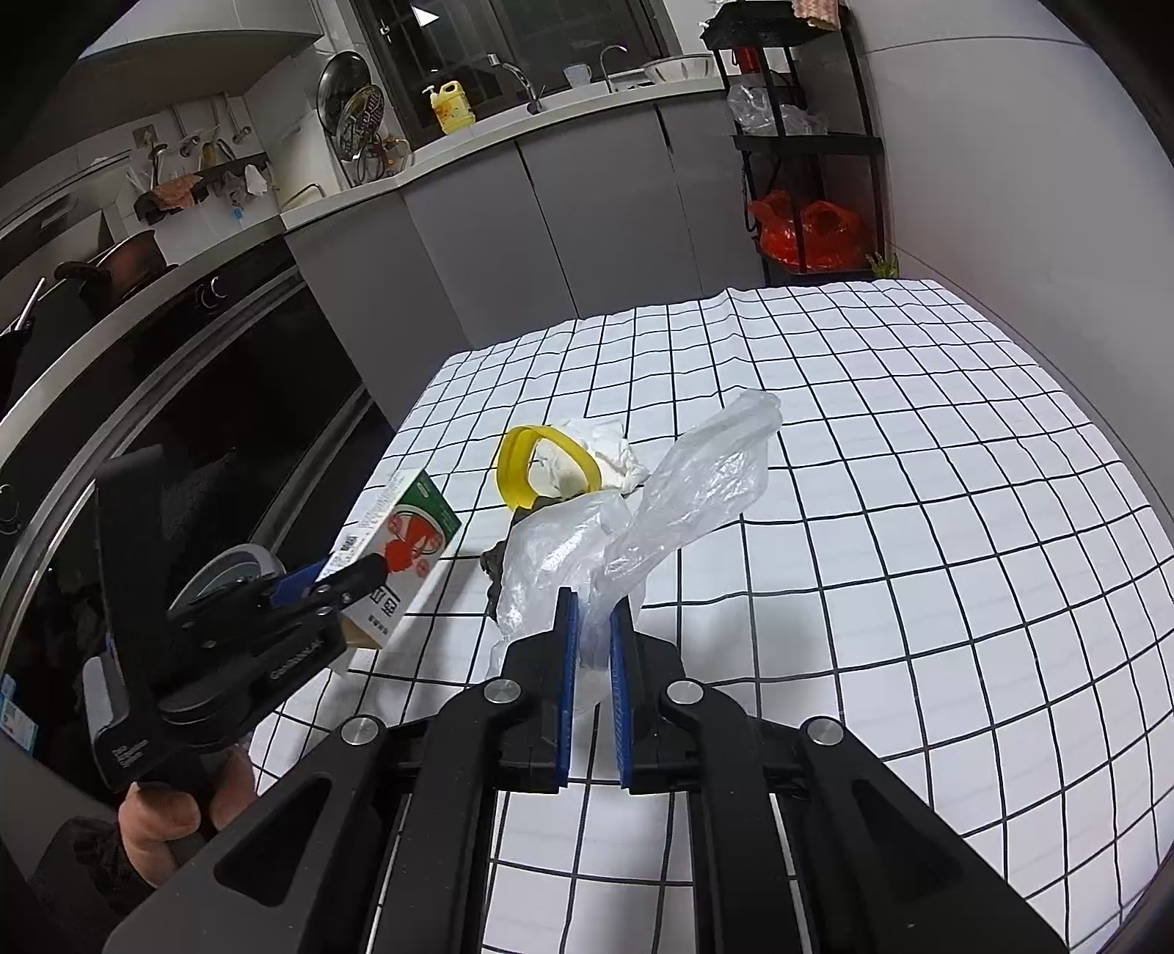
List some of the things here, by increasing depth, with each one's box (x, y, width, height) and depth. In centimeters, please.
1. yellow plastic ring: [496, 425, 106, 84]; 28.6 cm
2. red plastic bag: [748, 190, 121, 81]; 65.7 cm

